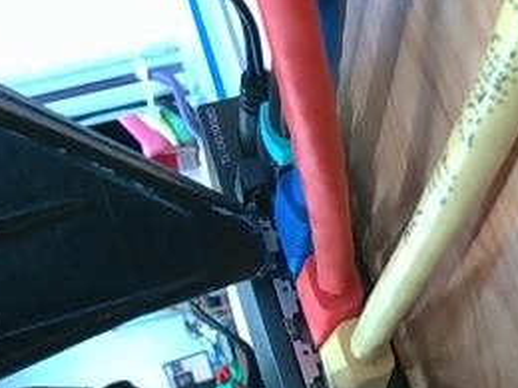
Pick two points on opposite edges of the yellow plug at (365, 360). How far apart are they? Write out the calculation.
Physical size ≈ 1.2 cm
Edges: (326, 373), (390, 353)
Apparent size = √((390 − 326)² + (373 − 353)²) = 67 px
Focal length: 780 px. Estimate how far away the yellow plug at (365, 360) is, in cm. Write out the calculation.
Depth = focal length × physical size / apparent size = 780 × 1.2 / 67 = 14.0 cm
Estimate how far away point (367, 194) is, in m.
0.138
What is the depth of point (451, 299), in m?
0.106
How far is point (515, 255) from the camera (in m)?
0.080
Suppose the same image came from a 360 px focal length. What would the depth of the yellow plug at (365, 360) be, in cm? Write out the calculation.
Depth = focal length × physical size / apparent size = 360 × 1.2 / 67 = 6.4 cm
